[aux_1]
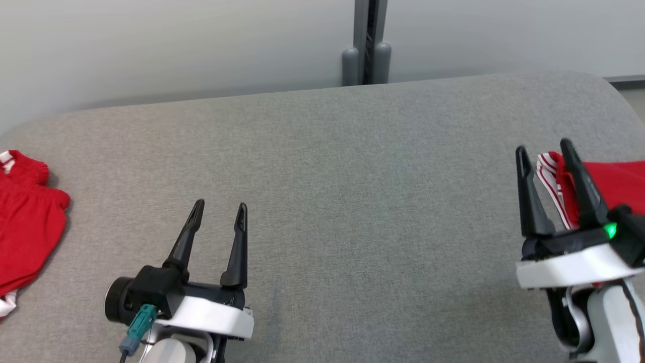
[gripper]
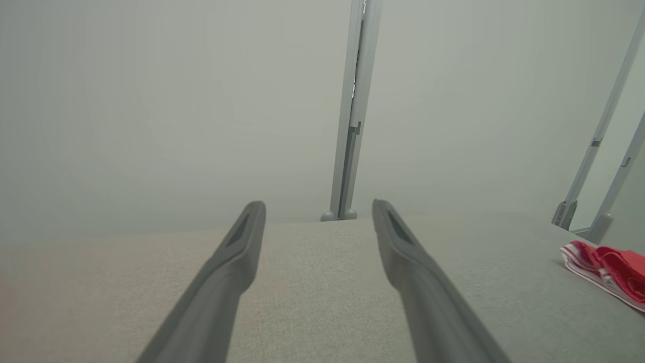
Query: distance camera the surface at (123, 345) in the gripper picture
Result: 233 millimetres
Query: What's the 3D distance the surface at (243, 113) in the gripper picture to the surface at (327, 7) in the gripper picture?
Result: 310 millimetres
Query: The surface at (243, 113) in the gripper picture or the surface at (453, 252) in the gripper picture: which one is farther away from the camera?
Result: the surface at (243, 113) in the gripper picture
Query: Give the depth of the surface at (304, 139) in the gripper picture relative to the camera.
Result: 703 millimetres
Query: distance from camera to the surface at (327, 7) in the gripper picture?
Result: 598 millimetres
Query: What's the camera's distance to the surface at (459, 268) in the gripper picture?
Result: 372 millimetres
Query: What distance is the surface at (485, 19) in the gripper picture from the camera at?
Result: 714 millimetres
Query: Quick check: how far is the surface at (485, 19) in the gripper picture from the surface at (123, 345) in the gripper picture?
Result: 978 millimetres
